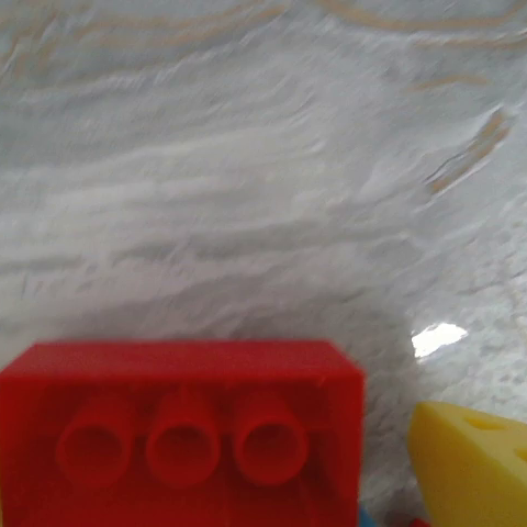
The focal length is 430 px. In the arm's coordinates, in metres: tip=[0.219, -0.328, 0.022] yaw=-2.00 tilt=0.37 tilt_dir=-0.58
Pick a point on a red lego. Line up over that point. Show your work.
Red lego: at (179, 439)
Spot straight below the gripper: (216, 426)
Offset right in the picture ≈ -0.007 m
Offset up in the picture ≈ 0.004 m
Picture right, in the arm's axes = (cos(yaw), sin(yaw)) = (cos(-2.00), sin(-2.00)) = (-0.416, -0.909)
Picture up, in the arm's axes = (-sin(yaw), cos(yaw)) = (0.909, -0.416)
Move = offset right · picture right + offset up · picture up = -0.007 · (-0.416, -0.909) + 0.004 · (0.909, -0.416) = (0.007, 0.005) m
Target = tip + move = (0.219, -0.328) + (0.007, 0.005) = (0.226, -0.323) m
Length of the move = √(0.007² + 0.005²) = 0.009 m
Lined up already (within 0.02 m)? 0.009 < 0.02, so yes
